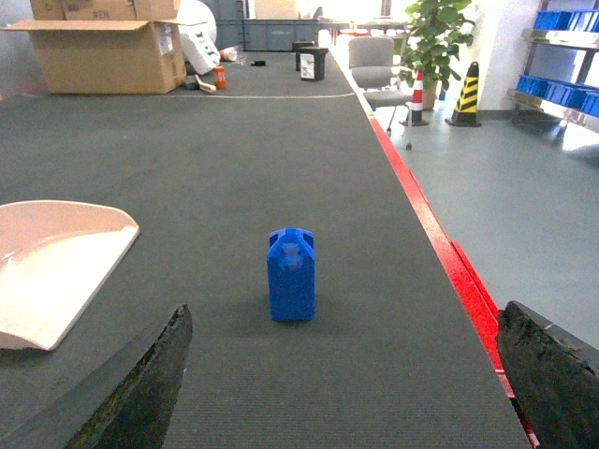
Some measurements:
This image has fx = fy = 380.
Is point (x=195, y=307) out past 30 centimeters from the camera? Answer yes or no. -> Yes.
